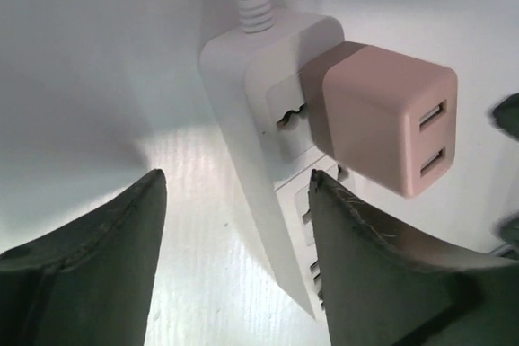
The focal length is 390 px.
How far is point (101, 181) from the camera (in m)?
0.145
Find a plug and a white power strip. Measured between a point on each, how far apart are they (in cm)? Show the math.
Plug: pixel (380, 93), depth ≈ 11.4 cm
White power strip: pixel (250, 63), depth ≈ 13.0 cm
Gap in the image plane ≈ 4.0 cm
Depth gap = 13.0 − 11.4 = 1.6 cm
Distance = √(gap in the image plane² + depth gap²) = √(4.0² + 1.6²) = 4.3 cm
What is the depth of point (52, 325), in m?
0.060
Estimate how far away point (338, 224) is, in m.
0.101
